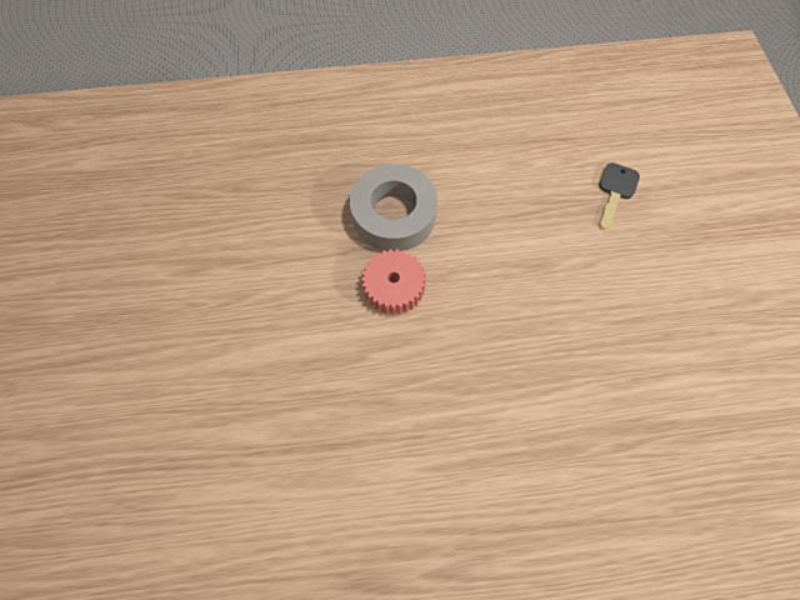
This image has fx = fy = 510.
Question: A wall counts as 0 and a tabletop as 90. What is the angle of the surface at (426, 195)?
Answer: 90°

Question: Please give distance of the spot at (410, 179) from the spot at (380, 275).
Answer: 0.075 m

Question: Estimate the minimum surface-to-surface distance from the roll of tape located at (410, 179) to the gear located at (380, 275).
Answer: 0.006 m

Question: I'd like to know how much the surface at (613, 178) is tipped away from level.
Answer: 1°

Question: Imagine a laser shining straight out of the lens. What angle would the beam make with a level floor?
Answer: 67°

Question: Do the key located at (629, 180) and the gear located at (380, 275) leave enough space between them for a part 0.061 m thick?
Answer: Yes

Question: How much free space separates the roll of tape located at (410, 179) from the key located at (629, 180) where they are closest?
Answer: 0.117 m

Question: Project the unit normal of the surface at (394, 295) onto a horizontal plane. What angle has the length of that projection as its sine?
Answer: 0°

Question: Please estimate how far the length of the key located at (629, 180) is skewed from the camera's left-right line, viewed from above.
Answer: 66°

